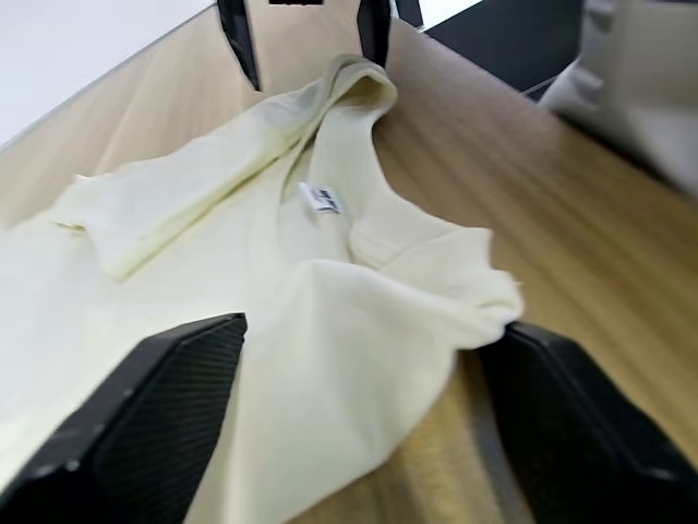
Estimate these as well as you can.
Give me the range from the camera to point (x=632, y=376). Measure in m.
0.073m
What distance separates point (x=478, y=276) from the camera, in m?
0.086m
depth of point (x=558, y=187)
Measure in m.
0.108m
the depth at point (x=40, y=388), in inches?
5.4in
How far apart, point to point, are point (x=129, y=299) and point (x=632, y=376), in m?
0.184m
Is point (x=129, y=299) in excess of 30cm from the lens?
nope
